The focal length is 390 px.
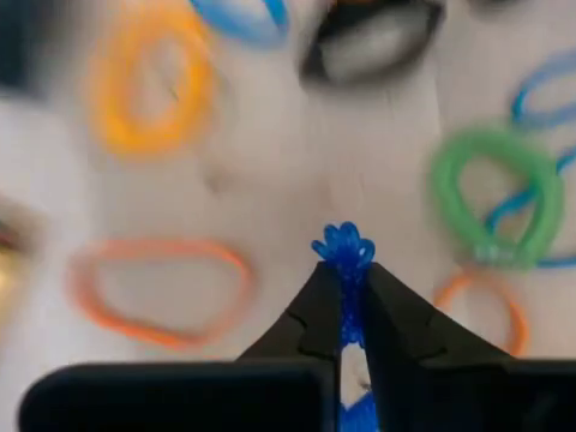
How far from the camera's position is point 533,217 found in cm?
13.6

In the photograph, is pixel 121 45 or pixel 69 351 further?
pixel 69 351

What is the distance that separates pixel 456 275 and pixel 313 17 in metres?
0.113

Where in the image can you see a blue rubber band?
(343, 245)

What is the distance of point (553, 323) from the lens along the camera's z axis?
150 millimetres

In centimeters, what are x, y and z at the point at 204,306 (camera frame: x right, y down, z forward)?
(-3.4, 3.7, 16.2)

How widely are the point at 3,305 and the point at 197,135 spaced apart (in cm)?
11.0

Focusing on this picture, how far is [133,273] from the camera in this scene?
0.163m

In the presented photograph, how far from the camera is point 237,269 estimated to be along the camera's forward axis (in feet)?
0.520

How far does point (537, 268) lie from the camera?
0.148 metres

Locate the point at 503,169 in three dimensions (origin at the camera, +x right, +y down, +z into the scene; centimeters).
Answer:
(8.3, -1.8, 14.4)

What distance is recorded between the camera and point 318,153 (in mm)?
149

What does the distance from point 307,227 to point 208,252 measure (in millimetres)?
41

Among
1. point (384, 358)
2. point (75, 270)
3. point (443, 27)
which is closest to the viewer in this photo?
point (384, 358)

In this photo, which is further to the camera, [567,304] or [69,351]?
[69,351]

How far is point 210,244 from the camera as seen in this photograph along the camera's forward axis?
158 mm

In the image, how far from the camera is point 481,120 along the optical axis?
142 millimetres
